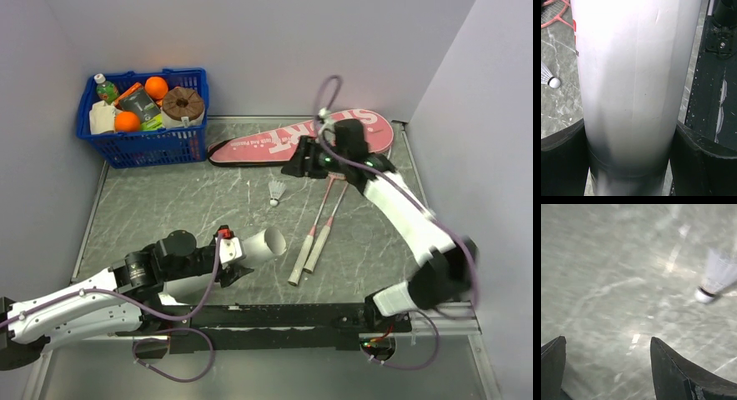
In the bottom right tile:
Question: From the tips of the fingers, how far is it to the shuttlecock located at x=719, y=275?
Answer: 28.1cm

